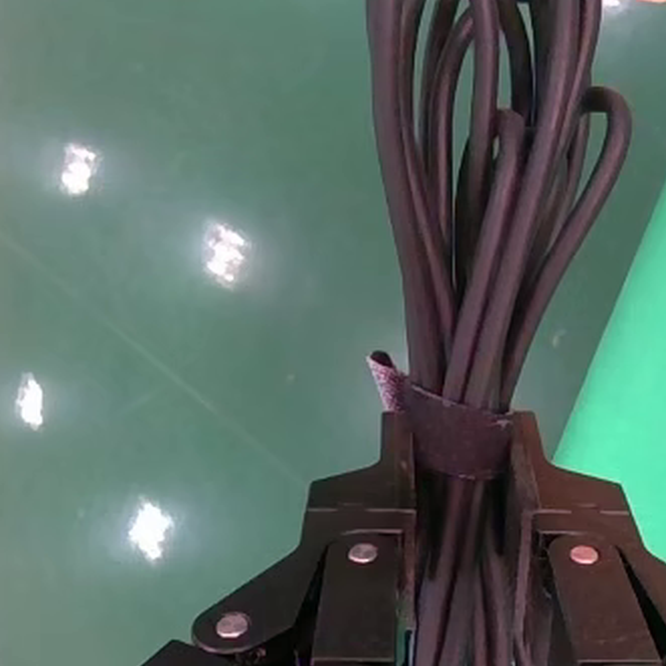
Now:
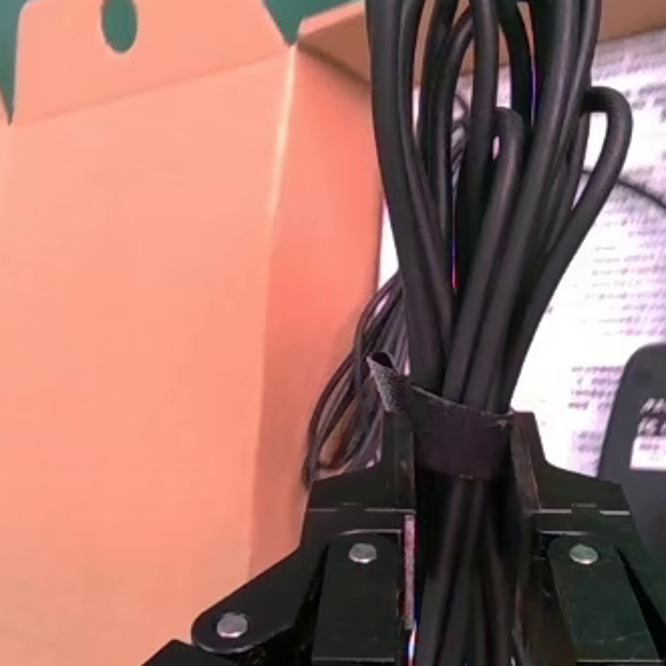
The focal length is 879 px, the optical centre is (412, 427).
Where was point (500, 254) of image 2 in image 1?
moved
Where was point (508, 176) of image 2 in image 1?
moved
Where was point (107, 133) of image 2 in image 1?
out of view
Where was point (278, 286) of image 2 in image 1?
out of view
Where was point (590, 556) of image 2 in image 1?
on the gripper
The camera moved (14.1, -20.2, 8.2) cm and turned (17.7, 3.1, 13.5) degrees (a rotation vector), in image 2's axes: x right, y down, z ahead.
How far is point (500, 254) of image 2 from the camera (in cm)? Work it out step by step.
Match in image 1: it moved, so can't triangulate
Depth by eye ≈ 14.5 cm
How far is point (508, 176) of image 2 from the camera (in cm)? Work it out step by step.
Match in image 1: it moved, so can't triangulate
Depth by eye ≈ 14.4 cm
